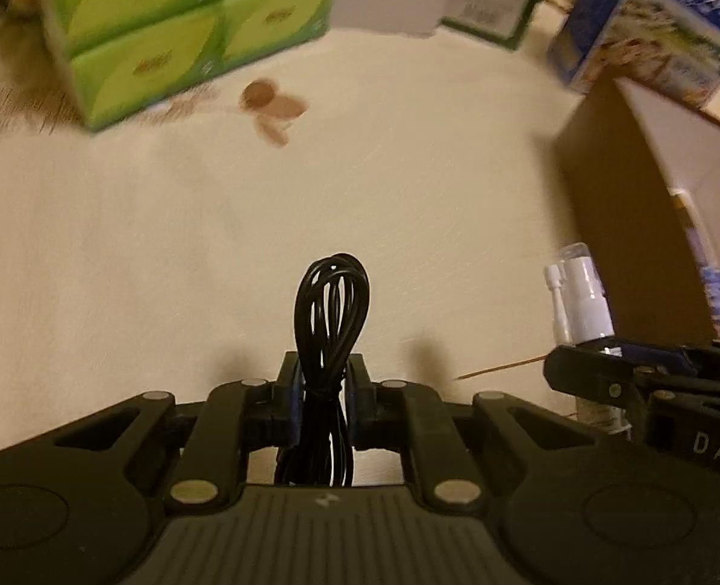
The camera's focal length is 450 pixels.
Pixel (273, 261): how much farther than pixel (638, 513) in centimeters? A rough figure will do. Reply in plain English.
Along the optical axis, pixel (273, 261) lies beyond pixel (638, 513) by 25 centimeters.
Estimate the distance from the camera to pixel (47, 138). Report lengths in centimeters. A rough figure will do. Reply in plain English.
The camera is separated from pixel (47, 138) by 30 centimeters.
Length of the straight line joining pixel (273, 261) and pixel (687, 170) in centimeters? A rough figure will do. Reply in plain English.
Measured point to point, pixel (273, 261) and pixel (687, 170) are 49 centimeters apart.
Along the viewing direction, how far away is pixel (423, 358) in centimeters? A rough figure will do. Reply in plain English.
The distance between the lens and pixel (423, 358) is 29 centimeters.
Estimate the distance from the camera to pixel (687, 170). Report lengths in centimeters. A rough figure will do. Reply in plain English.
Along the camera's viewing axis, pixel (687, 170) is 42 centimeters out.
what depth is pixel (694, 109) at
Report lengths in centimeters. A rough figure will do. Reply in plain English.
From where the picture was taken, pixel (694, 109) is about 35 centimeters away.
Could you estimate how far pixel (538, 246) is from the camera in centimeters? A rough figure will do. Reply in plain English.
The distance from the camera to pixel (538, 246) comes out to 35 centimeters.
